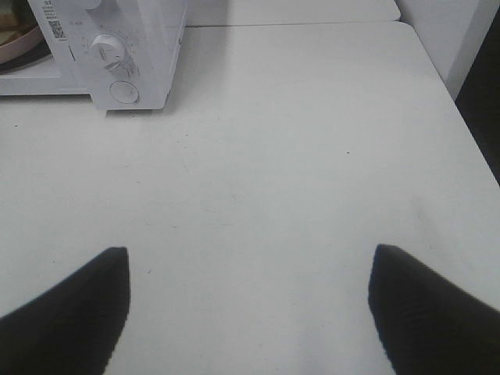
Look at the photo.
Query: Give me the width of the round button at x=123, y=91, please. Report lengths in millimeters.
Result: 36 millimeters
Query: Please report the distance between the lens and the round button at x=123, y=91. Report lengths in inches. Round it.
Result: 20 inches
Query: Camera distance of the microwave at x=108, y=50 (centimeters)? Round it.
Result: 44 centimeters
